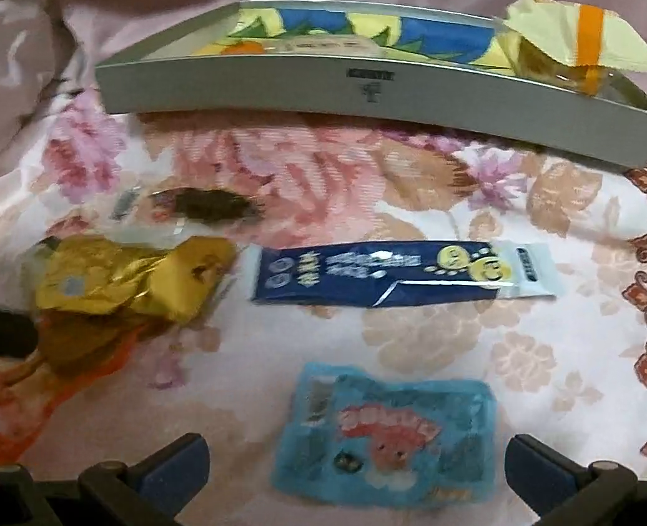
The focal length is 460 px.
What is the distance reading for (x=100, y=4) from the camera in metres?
0.38

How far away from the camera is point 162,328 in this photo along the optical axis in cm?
23.7

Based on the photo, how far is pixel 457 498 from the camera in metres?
0.16

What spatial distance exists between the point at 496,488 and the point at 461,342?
7.8 cm

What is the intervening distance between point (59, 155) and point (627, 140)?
39.5 cm

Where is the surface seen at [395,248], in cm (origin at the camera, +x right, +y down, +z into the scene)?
(4.0, -0.8, 25.4)

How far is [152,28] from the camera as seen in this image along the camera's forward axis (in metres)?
0.42

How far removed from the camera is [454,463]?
16.7cm

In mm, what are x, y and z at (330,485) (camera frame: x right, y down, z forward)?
(2, 87, 168)

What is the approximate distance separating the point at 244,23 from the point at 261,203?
278 mm

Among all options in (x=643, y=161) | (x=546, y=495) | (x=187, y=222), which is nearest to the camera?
(x=546, y=495)

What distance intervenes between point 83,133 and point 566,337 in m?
0.37

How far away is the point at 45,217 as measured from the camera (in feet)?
1.01

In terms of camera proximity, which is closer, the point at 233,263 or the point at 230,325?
the point at 230,325

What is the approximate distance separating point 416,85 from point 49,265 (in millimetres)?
221

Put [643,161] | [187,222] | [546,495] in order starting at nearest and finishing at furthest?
[546,495] → [643,161] → [187,222]

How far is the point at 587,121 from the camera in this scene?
0.21 m

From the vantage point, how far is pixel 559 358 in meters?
0.21

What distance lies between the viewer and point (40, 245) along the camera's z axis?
0.26 metres

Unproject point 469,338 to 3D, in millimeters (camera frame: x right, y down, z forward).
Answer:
(74, 37, 222)

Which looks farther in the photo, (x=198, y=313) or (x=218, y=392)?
(x=198, y=313)

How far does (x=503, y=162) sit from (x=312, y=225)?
0.389 feet

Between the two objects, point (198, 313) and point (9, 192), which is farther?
point (9, 192)
